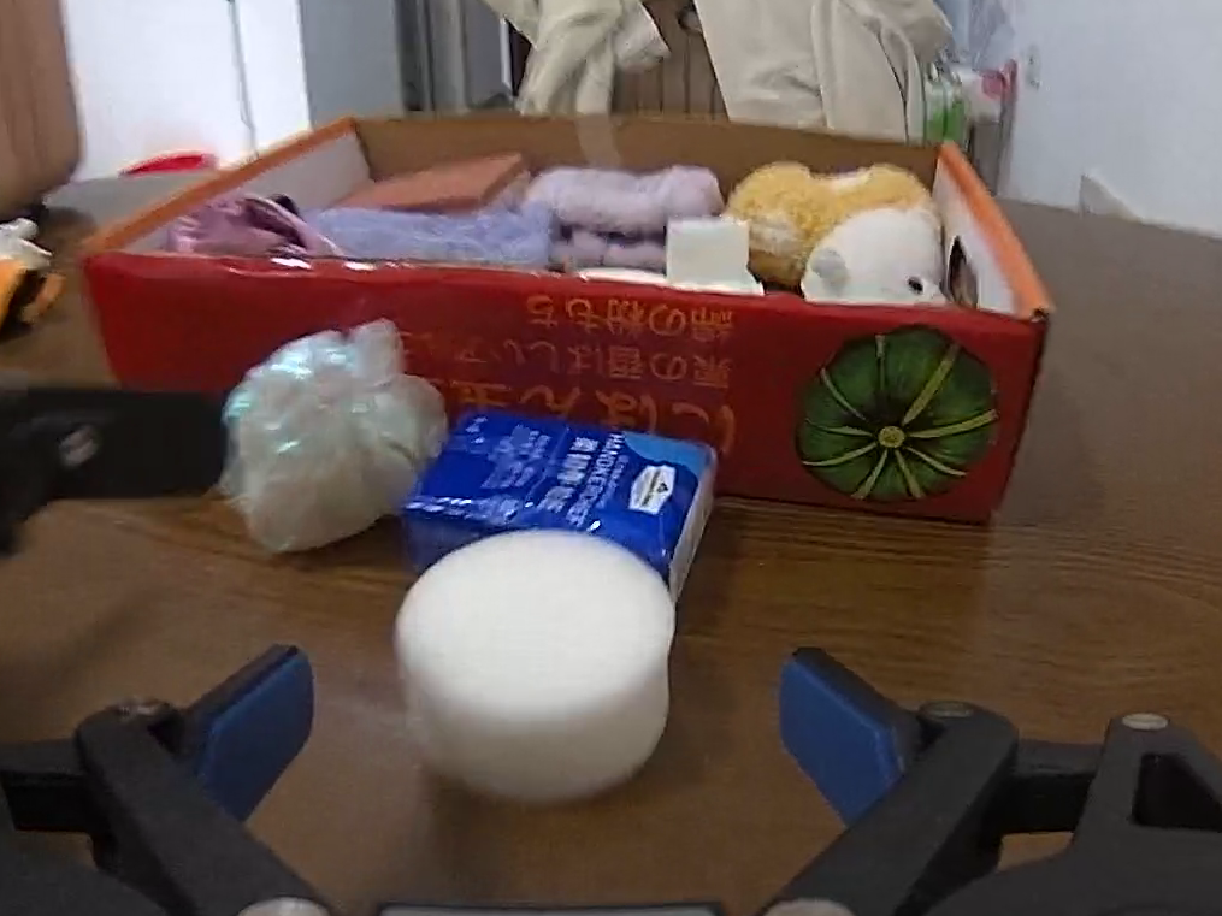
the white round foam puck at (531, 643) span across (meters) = 0.056
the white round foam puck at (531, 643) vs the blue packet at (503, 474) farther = blue packet
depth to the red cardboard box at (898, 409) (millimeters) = 240
